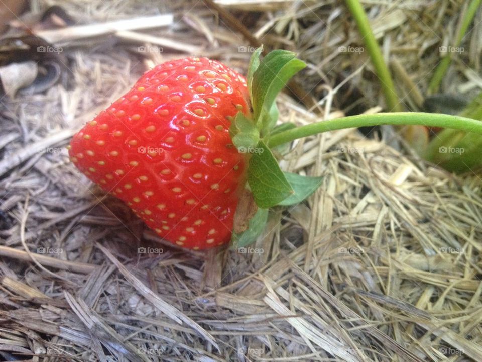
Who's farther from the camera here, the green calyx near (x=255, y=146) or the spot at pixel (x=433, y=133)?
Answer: The spot at pixel (x=433, y=133), it's more distant.
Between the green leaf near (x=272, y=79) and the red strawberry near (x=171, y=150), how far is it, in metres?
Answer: Roughly 0.022 m in a straight line.
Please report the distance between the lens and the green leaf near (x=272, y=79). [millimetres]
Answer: Approximately 103 mm.
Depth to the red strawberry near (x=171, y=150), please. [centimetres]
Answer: The camera is 10.5 cm from the red strawberry near (x=171, y=150).
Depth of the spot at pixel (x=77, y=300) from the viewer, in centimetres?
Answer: It's roughly 11.1 cm from the lens.
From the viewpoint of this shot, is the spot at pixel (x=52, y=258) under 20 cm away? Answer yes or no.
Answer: Yes.
